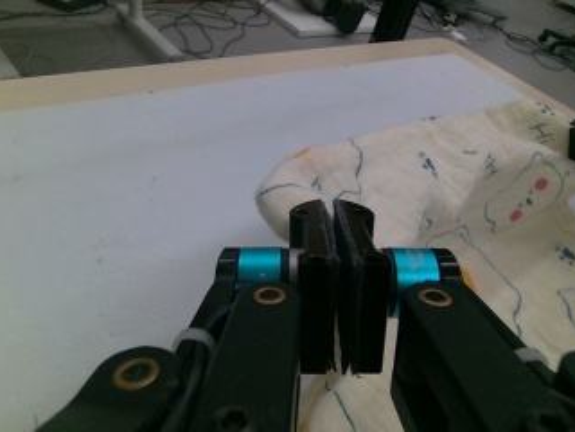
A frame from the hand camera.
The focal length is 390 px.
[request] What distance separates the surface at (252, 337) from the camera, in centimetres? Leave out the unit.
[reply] 6.0
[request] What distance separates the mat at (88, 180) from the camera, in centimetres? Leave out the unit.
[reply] 22.0
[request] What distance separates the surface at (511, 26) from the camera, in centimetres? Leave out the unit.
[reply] 310.6
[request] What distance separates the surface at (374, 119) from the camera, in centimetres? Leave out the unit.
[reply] 33.5
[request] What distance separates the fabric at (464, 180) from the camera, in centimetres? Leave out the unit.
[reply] 19.4
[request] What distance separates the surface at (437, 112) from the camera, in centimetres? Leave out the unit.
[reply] 37.0
